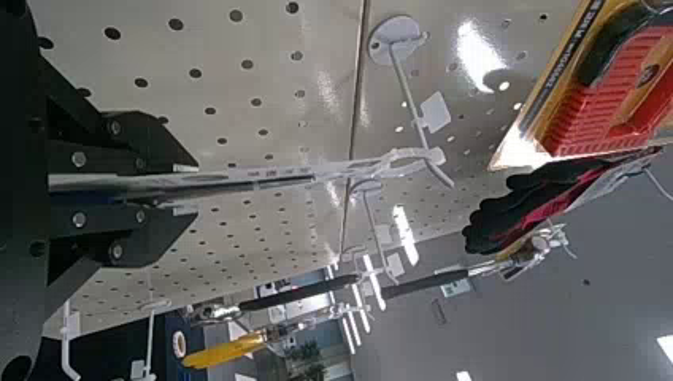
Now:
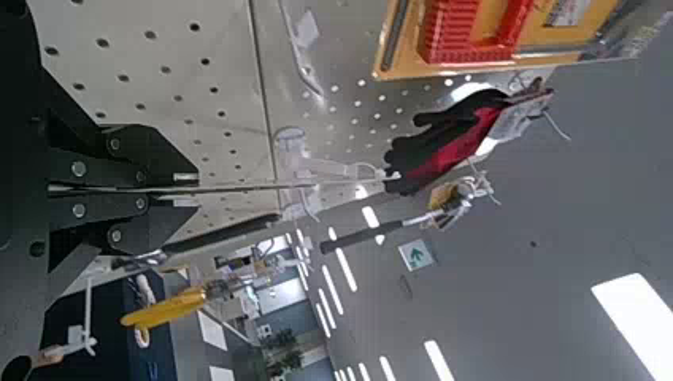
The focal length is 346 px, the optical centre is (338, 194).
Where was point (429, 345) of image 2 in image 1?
[461, 375]
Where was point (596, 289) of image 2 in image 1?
[661, 340]
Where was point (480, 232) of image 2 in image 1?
hidden
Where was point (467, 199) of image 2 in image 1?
[542, 253]
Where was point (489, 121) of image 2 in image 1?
[587, 182]
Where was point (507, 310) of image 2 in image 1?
[551, 350]
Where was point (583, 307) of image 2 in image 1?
[645, 359]
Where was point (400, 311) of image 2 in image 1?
[431, 337]
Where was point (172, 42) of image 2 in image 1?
[275, 108]
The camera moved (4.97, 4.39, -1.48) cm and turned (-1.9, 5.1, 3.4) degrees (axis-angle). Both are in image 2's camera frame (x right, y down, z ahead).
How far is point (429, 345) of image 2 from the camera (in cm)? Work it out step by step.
In image 1: (461, 375)
Lens distortion: small
With the camera's turn undone = (461, 375) rotated by (1.9, -5.1, -3.4) degrees = (435, 350)
Shift in x = 435 − 429 = 6 px, too small to triangulate
Depth ≈ 287.8 cm
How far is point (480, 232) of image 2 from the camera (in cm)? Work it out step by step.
In image 1: hidden, so can't triangulate
Depth ≈ 218.5 cm
